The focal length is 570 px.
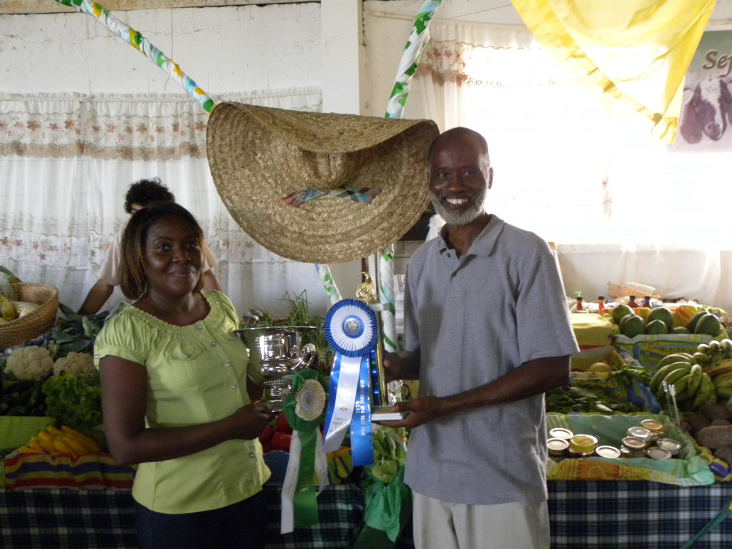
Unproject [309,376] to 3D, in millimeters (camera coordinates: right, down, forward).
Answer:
(-145, 263, 1481)

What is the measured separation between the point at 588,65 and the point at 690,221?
12.3 feet

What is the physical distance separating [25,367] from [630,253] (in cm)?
430

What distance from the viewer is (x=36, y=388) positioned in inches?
94.9

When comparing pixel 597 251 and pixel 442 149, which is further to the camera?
pixel 597 251

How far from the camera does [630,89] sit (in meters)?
1.50

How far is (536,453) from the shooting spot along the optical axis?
1285mm

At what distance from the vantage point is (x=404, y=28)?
446 centimetres

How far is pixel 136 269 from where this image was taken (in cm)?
136

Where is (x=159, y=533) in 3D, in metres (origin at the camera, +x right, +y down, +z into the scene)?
(-0.47, 0.59, 1.30)

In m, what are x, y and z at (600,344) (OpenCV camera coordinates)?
(1.32, 0.39, 3.23)

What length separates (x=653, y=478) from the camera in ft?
6.13

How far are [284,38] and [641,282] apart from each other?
3.49m

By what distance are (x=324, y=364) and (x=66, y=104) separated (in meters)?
3.17

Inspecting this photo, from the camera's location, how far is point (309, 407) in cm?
148

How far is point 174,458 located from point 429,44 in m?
3.90

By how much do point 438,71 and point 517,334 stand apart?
3623mm

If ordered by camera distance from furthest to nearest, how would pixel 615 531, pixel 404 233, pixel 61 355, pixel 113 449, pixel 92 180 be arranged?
pixel 92 180
pixel 61 355
pixel 615 531
pixel 404 233
pixel 113 449

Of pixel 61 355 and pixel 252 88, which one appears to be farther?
pixel 252 88

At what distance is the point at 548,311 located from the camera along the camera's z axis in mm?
1232

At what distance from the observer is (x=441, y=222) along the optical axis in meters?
4.21

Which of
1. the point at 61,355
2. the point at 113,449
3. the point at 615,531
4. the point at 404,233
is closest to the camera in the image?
the point at 113,449

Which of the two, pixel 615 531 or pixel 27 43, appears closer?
pixel 615 531
